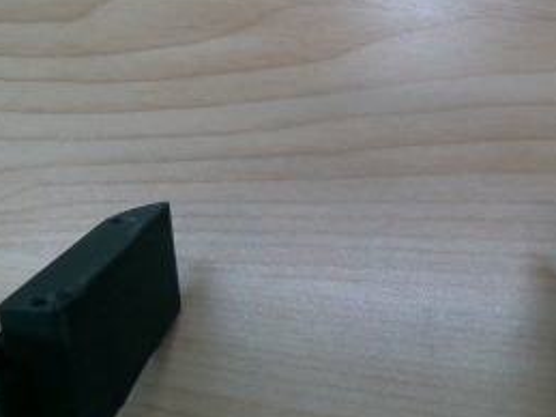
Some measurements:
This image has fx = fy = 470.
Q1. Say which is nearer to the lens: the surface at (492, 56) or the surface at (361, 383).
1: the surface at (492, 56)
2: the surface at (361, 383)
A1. 2

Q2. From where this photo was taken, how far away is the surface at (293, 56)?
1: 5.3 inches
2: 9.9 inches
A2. 1

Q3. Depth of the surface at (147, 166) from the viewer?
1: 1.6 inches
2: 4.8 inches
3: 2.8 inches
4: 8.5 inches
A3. 2

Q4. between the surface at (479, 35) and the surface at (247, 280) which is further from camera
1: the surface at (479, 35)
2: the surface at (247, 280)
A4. 1

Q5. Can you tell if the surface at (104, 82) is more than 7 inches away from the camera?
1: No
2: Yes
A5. 1

